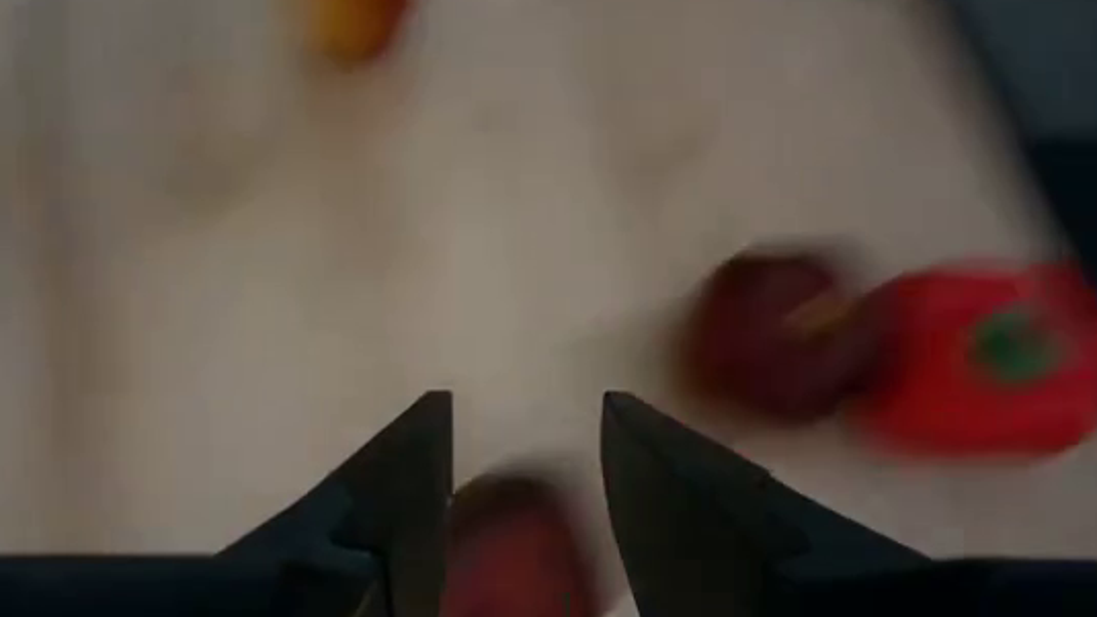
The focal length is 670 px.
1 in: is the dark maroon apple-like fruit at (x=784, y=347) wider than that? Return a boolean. True
